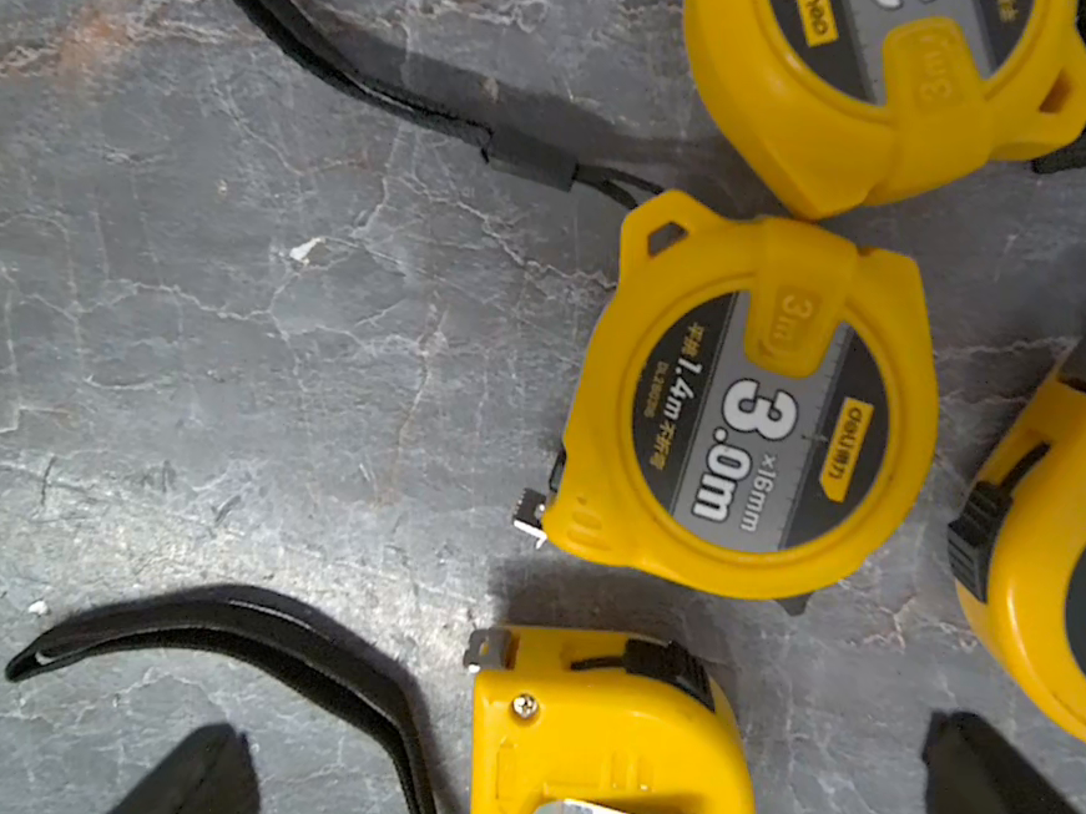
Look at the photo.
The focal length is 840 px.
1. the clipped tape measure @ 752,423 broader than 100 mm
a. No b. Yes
a. No
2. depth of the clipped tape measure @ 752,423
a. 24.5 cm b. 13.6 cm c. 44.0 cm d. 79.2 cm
b. 13.6 cm
